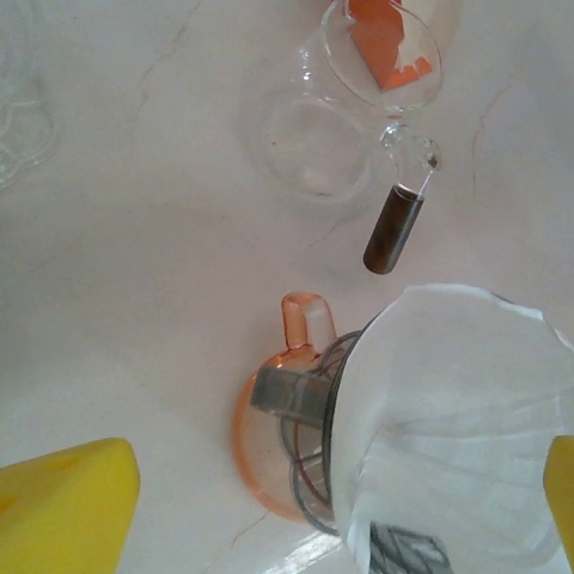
Q1. Which side of the frame, left or right, would you cut away to lose the orange handle at column 306, row 324 while keeping the coffee filter at column 476, row 419?
A1. left

Q2. Two claims: the coffee filter at column 476, row 419 is to the left of the orange handle at column 306, row 324, or the coffee filter at column 476, row 419 is to the right of the orange handle at column 306, row 324, from the camera's view. Which direction appears in the false claim: right or left?
A2. left

